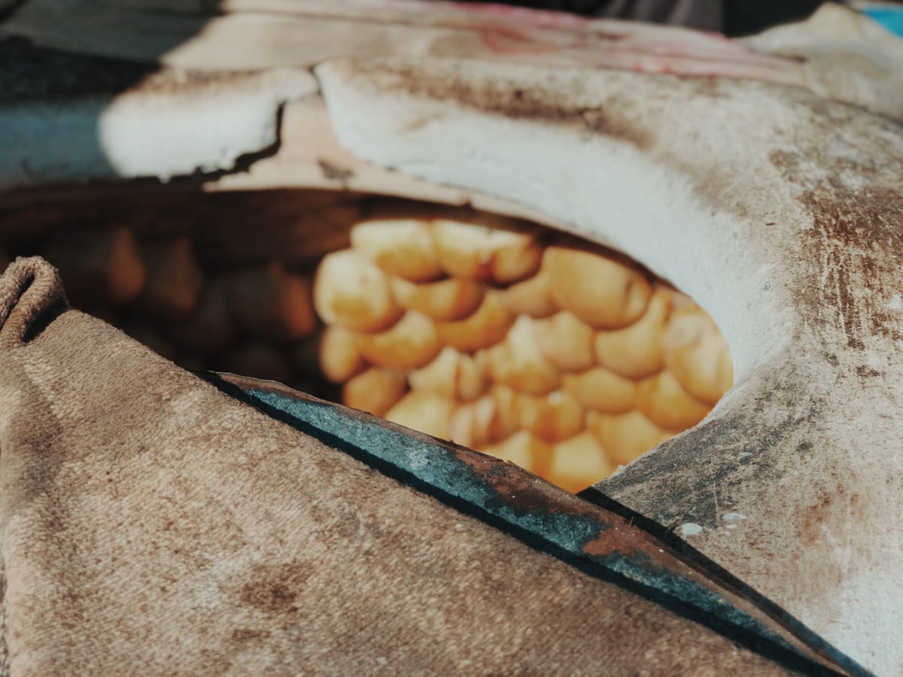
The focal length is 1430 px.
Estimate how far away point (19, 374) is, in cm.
69.6
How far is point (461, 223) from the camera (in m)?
1.01
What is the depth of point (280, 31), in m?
1.04
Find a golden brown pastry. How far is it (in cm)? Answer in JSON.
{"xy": [596, 287], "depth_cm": 100.4}
